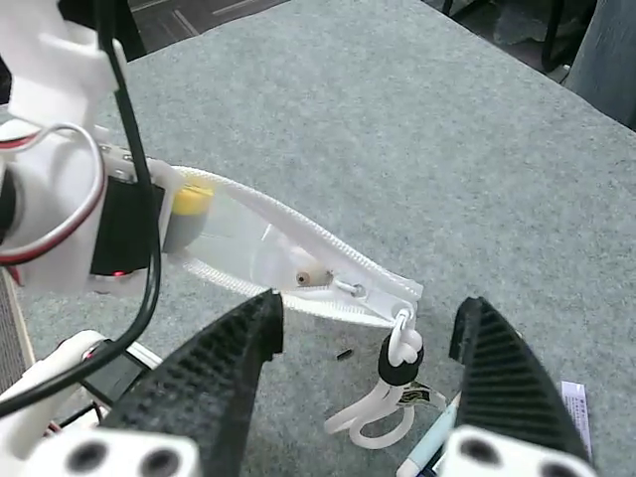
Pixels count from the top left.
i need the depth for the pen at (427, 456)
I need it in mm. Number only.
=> 290
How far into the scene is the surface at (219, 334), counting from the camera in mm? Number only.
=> 110
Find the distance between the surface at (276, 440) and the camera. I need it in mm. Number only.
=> 313
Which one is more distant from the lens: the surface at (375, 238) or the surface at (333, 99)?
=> surface at (333, 99)
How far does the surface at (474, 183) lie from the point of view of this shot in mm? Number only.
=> 399
